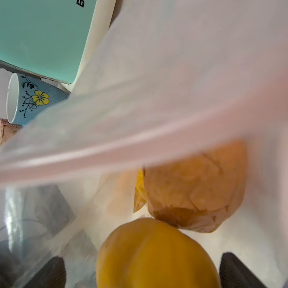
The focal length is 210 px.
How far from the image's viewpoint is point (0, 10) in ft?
0.82

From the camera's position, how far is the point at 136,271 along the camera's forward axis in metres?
0.09

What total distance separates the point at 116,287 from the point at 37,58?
30.0 centimetres

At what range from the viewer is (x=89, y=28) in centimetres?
31.4

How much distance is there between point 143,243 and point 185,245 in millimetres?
20

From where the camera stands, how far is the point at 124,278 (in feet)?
0.29

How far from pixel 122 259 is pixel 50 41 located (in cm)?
29.6

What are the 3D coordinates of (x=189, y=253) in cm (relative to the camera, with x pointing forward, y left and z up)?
(9.4, -2.1, -4.7)

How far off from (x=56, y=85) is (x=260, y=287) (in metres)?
0.42

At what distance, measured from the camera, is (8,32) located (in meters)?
0.26

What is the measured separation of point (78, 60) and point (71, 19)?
51mm

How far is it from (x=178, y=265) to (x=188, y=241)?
0.044ft

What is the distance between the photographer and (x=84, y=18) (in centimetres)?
30.5

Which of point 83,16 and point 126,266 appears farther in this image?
point 83,16

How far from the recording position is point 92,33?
316mm

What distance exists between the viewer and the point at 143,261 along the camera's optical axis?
9.0 centimetres

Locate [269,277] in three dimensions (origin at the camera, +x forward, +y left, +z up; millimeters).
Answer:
(160, -97, -97)

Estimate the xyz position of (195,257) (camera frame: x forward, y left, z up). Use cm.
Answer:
(9.4, -2.3, -4.8)

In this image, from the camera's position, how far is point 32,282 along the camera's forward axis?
75 mm
